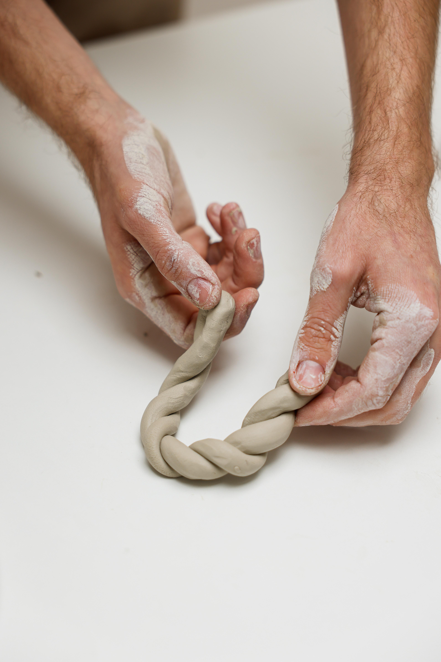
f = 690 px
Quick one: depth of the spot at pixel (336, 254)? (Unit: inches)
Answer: 15.9 in
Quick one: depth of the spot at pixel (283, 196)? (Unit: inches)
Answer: 23.3 in
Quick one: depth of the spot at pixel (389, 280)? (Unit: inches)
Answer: 15.5 in
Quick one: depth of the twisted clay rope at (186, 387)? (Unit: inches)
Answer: 17.3 in
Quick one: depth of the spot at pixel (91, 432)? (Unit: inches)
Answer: 17.7 in
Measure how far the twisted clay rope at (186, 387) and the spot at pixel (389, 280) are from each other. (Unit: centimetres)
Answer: 14.3 cm
